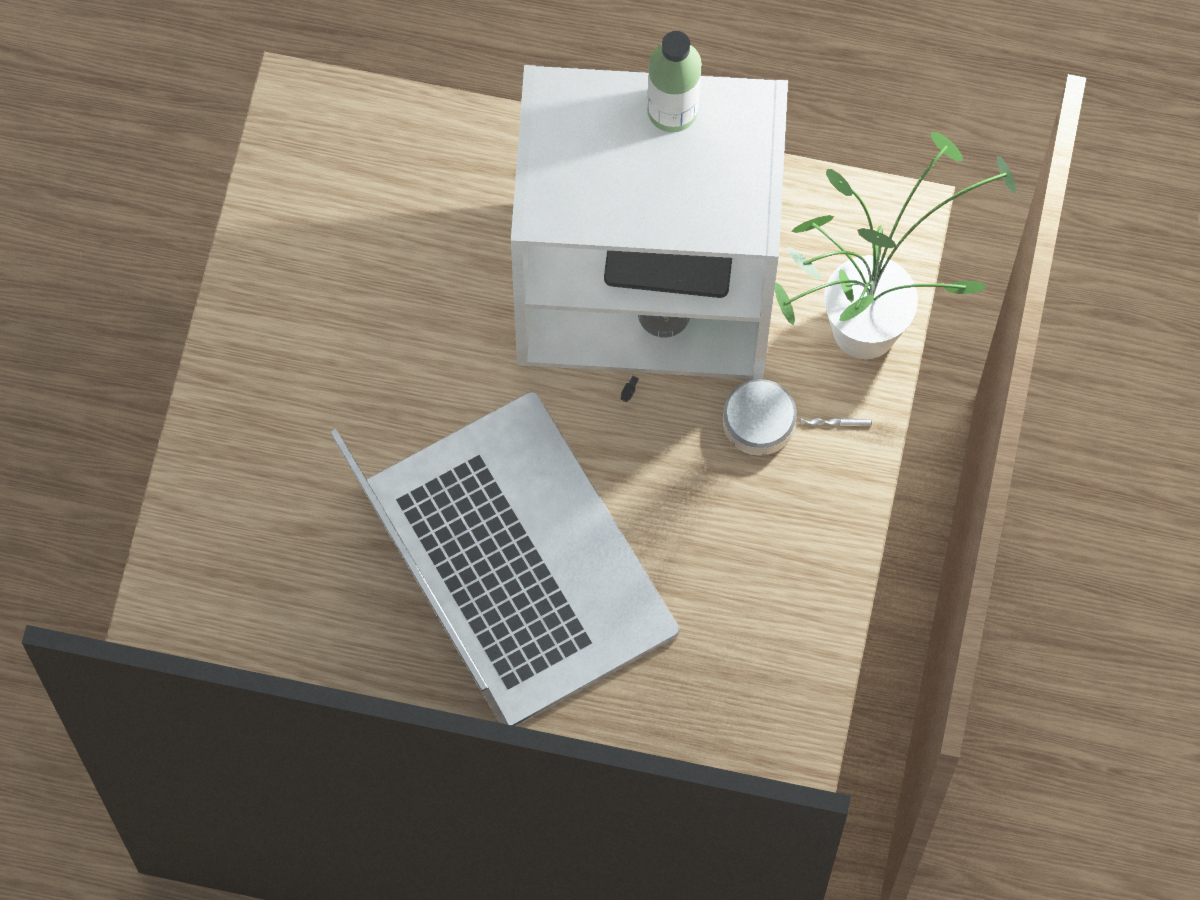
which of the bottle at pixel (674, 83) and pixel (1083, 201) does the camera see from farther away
Pixel (1083, 201) is farther.
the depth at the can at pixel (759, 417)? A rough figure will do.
Somewhere near 4.3 metres.
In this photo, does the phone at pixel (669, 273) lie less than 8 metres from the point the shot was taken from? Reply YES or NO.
YES
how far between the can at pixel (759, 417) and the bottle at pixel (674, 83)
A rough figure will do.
Roughly 0.5 metres in a straight line.
